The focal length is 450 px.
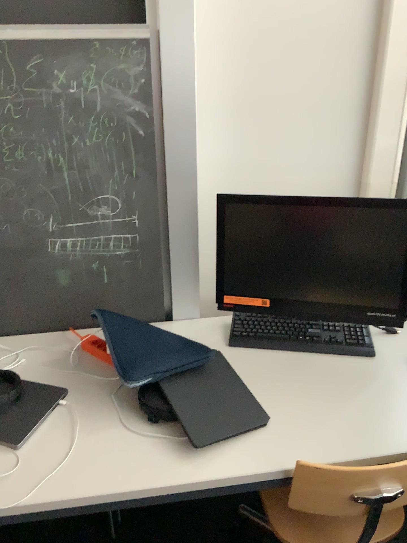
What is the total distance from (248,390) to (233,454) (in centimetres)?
22

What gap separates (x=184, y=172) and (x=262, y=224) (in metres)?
0.30

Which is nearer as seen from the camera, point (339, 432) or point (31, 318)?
point (339, 432)

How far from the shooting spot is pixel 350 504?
103 cm

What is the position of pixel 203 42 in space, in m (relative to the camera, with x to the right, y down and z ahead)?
(0.00, -0.74, 1.51)

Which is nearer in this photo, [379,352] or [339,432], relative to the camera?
[339,432]

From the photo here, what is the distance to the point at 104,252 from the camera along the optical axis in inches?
58.9

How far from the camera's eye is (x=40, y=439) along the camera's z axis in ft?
3.63

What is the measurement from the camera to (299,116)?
1.65 m

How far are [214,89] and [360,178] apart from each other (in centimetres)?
66

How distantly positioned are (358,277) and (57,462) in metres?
0.96

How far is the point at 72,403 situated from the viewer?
123 centimetres

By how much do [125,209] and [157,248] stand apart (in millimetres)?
168

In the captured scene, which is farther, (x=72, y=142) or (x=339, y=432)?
(x=72, y=142)

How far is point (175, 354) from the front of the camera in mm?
1218

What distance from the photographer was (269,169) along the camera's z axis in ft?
5.65

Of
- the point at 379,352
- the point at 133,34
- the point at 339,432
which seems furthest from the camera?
the point at 379,352

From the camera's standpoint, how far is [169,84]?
131 cm

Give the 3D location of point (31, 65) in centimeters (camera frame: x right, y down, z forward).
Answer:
(-47, -55, 126)

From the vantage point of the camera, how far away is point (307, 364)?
137 centimetres

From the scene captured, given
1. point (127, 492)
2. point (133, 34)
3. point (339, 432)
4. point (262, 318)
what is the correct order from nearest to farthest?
point (127, 492)
point (339, 432)
point (133, 34)
point (262, 318)

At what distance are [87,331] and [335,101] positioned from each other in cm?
120

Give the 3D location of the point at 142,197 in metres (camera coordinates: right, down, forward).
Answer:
(-0.19, -0.22, 1.44)
